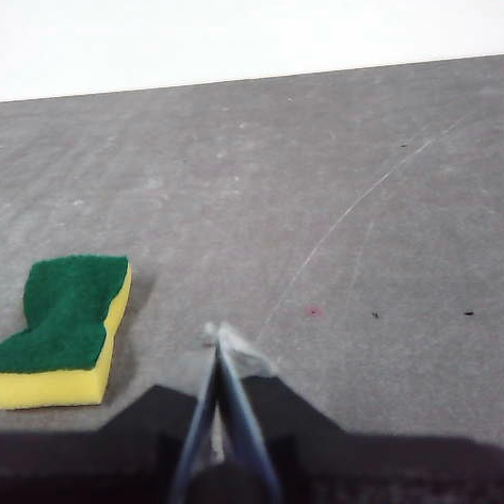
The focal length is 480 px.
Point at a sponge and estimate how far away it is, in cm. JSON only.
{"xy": [54, 362], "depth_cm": 25.5}
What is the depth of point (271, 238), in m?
0.385
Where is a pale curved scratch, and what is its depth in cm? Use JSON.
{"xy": [428, 142], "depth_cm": 48.8}
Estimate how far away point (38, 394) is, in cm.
26.3
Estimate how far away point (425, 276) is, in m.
0.323
